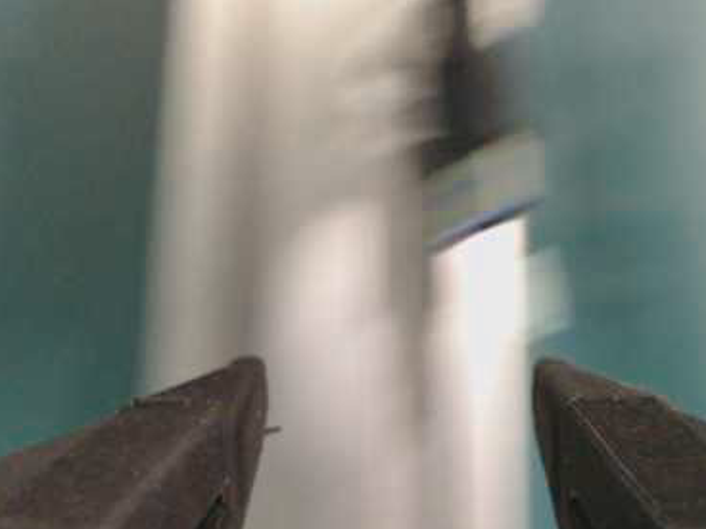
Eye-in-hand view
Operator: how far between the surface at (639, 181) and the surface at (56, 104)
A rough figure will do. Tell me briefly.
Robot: Measured point to point, the surface at (639, 181) and the surface at (56, 104) are 12 centimetres apart.
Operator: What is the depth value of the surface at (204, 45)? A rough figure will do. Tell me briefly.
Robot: The surface at (204, 45) appears at a camera distance of 24 centimetres.
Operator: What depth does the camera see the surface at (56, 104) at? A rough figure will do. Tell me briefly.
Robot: The surface at (56, 104) is at a depth of 26 centimetres.
